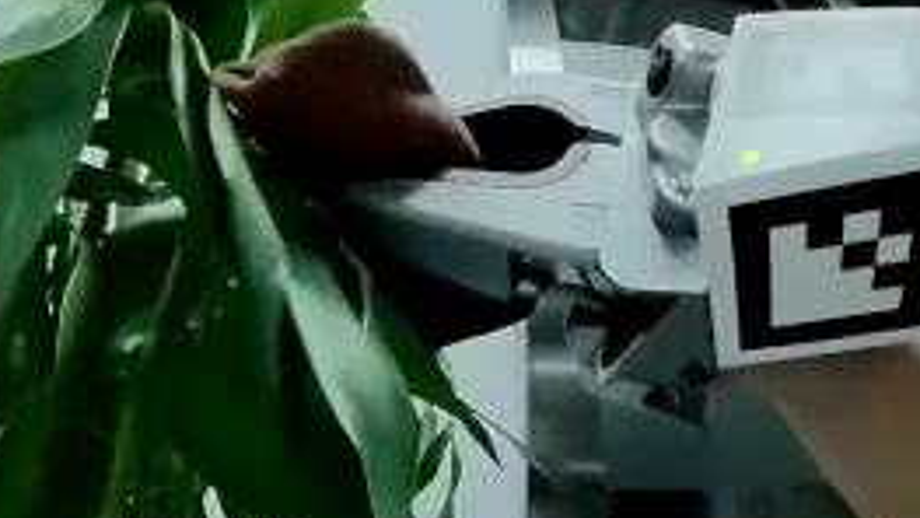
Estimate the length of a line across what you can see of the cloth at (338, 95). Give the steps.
Actual size ≈ 5.2 cm
Endpoints: (311, 32), (376, 180)
Size in pixels = sqrt((376 - 311)^2 + (180 - 32)^2) = 162 px
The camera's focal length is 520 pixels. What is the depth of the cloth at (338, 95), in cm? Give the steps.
Distance from the camera = focal length * actual size / size in pixels = 520 * 5.2 / 162 = 16.7 cm
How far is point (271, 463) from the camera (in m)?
0.216
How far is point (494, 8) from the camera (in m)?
0.825
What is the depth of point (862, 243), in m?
0.093
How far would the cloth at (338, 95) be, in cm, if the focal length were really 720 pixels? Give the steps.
Distance from the camera = focal length * actual size / size in pixels = 720 * 5.2 / 162 = 23.1 cm
